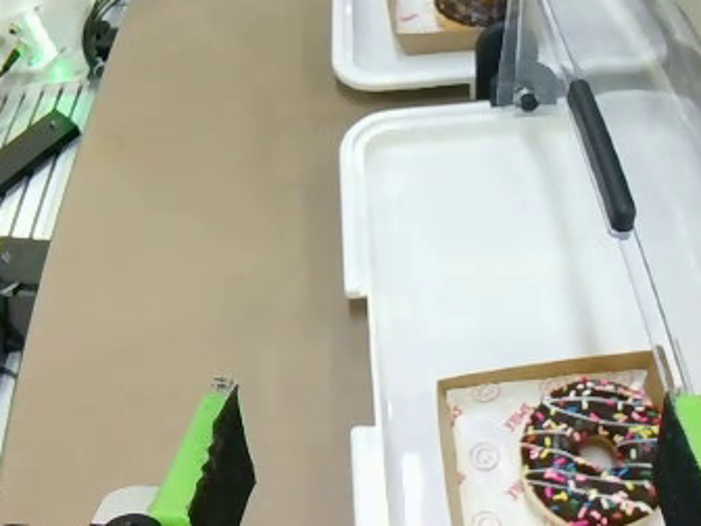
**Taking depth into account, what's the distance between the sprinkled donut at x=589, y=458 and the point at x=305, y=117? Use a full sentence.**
The straight-line distance between the sprinkled donut at x=589, y=458 and the point at x=305, y=117 is 39.3 centimeters.

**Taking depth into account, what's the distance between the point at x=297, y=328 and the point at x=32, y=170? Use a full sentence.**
The straight-line distance between the point at x=297, y=328 and the point at x=32, y=170 is 52.1 centimeters.

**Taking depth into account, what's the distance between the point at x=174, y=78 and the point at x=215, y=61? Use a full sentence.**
The straight-line distance between the point at x=174, y=78 and the point at x=215, y=61 is 4.5 centimeters.

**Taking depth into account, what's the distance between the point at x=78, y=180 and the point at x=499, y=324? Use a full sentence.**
The straight-line distance between the point at x=78, y=180 and the point at x=499, y=324 is 39.0 centimeters.

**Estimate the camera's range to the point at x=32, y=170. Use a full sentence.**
The z-distance from the camera to the point at x=32, y=170 is 88.1 centimeters.

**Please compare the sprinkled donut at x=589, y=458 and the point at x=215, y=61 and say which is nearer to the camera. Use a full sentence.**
Between the sprinkled donut at x=589, y=458 and the point at x=215, y=61, the one that comes first in depth is the sprinkled donut at x=589, y=458.

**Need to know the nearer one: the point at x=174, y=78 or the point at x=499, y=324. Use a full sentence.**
Between the point at x=499, y=324 and the point at x=174, y=78, the nearer to the camera turns out to be the point at x=499, y=324.

